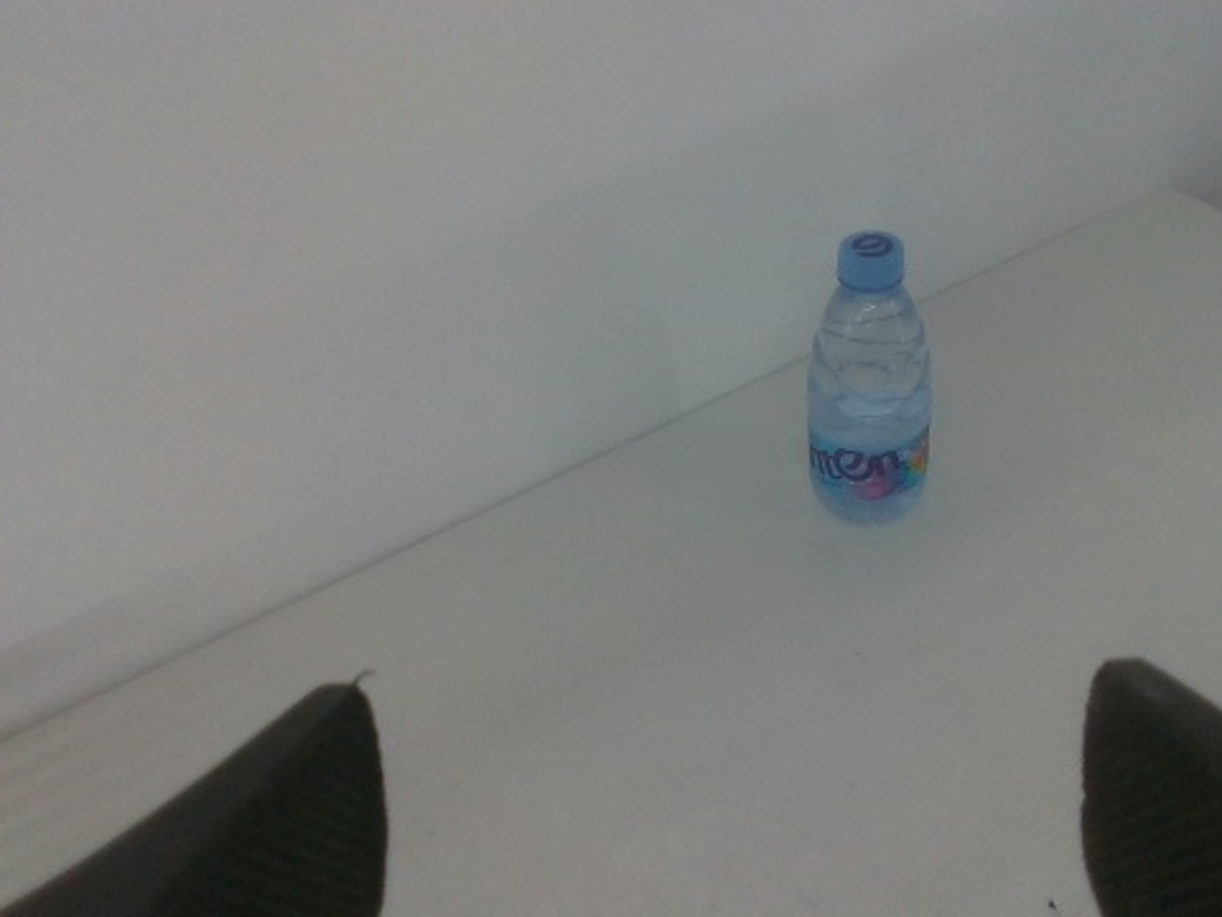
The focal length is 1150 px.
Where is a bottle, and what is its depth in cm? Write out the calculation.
Position in the image: (869, 355)
Edges: (808, 378), (930, 378)
Span in pixels = 930 - 808 = 122 px
Real span ≈ 6.2 cm
Depth = focal length * real span / span in pixels = 1150 * 6.2 / 122 = 58.4 cm
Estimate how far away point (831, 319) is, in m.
0.567
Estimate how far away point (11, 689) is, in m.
0.572
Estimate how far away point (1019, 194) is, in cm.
78.6
